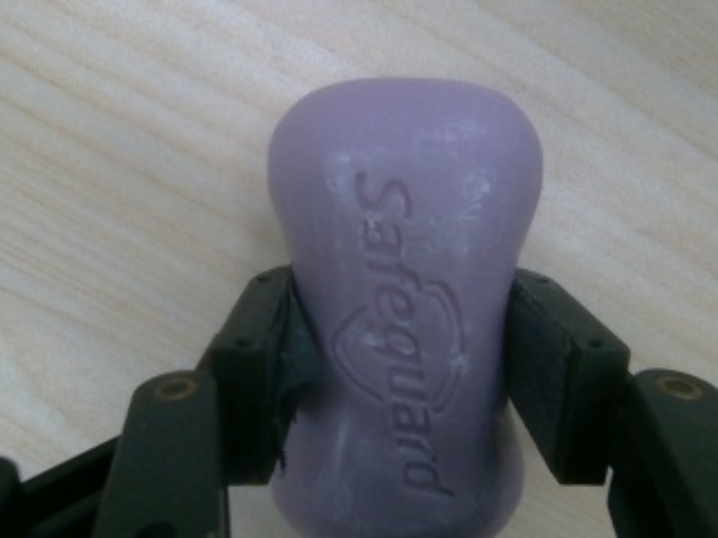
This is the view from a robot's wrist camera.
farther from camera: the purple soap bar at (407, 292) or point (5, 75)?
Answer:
point (5, 75)
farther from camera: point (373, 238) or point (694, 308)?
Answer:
point (694, 308)
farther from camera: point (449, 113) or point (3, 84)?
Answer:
point (3, 84)
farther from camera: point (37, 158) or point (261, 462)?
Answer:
point (37, 158)
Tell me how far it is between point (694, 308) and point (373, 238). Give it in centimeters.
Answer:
9.1
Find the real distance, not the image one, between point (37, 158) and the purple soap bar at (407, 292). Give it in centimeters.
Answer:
9.6
